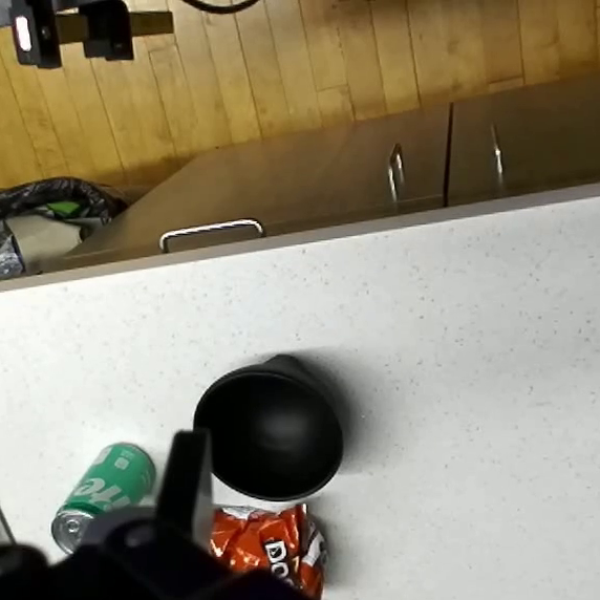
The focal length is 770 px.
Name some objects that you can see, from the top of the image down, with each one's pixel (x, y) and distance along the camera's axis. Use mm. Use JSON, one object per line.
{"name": "black bowl", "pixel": [276, 431], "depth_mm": 644}
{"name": "green soda can", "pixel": [122, 474], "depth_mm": 677}
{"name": "red chip bag", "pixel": [287, 543], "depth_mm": 671}

